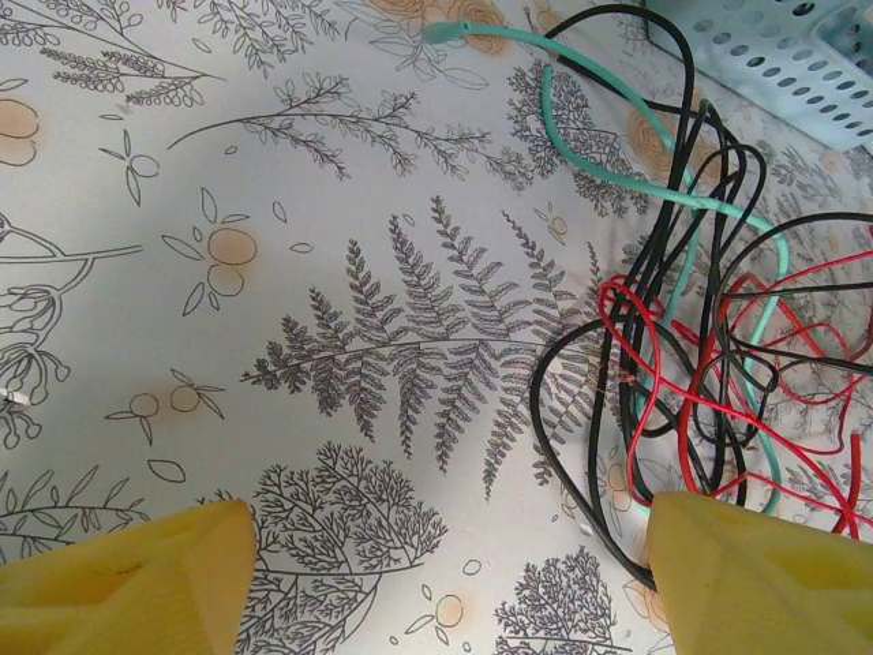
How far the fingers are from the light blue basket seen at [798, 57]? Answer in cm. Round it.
approximately 31 cm

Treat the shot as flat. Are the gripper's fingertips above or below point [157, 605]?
above

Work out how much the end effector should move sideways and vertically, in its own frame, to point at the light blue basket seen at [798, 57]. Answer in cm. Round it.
right by 18 cm / up by 8 cm

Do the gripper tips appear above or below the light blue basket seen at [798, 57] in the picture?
below

